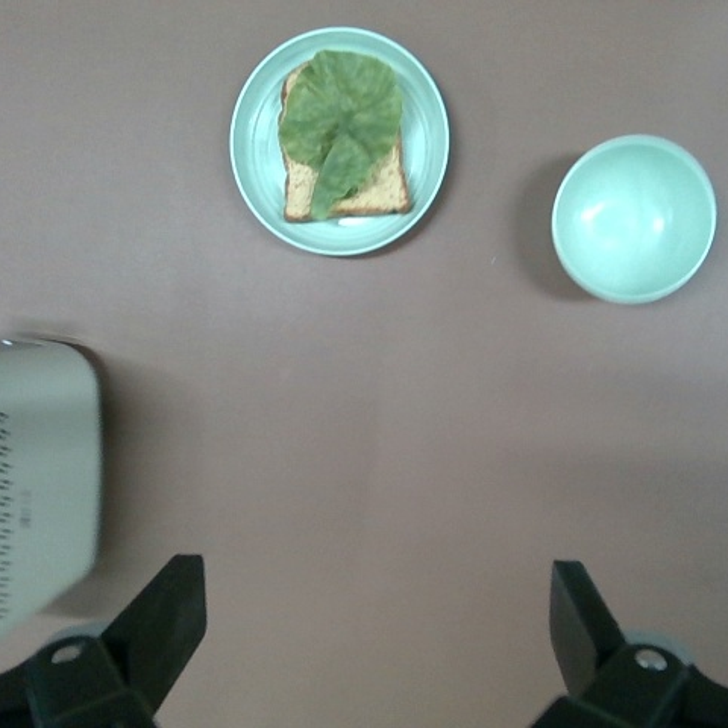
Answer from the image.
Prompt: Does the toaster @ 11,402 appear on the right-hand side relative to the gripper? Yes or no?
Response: no

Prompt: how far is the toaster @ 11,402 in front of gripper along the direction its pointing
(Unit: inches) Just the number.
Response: 11.6

